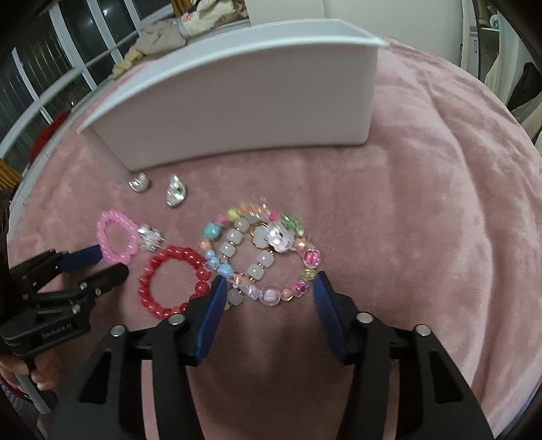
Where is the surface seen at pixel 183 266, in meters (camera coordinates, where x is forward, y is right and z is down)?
(0.145, -0.065, 0.031)

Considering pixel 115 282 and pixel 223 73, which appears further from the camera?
pixel 115 282

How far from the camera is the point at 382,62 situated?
0.740ft

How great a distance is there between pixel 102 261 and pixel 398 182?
27.8cm

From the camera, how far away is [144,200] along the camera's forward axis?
19.2 cm

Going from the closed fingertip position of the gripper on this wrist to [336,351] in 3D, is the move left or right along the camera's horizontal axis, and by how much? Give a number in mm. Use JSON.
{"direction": "right", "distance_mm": 25}

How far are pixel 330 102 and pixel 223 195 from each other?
112 mm

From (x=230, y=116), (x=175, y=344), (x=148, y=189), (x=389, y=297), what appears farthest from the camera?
(x=148, y=189)

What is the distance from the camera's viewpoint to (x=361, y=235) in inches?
4.77

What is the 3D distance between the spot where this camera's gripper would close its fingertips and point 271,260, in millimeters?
14

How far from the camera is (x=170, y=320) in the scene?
0.238 feet

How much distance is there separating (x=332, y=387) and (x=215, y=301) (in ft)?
0.262

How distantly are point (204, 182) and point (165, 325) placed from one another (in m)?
0.139

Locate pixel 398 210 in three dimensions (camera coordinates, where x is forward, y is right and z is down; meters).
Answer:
(0.120, 0.085, -0.010)

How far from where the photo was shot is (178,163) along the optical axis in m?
0.206

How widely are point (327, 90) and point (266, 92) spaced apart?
4.3 centimetres

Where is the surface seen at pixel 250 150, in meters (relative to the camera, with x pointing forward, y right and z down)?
(0.187, -0.019, -0.071)

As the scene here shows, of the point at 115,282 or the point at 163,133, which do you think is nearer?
the point at 115,282

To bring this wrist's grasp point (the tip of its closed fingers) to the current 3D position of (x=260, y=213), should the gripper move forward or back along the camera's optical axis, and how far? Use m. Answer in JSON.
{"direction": "forward", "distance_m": 0.021}

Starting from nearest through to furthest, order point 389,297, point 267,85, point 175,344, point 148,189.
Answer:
point 175,344 < point 389,297 < point 267,85 < point 148,189

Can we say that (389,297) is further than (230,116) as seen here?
No

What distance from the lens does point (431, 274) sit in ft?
0.304

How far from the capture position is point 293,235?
0.443ft

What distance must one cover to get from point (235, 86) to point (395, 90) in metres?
0.210

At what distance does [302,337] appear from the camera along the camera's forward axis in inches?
4.07

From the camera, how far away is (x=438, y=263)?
0.094 m

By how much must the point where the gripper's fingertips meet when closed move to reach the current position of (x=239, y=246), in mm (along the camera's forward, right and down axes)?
(11, -22, -22)
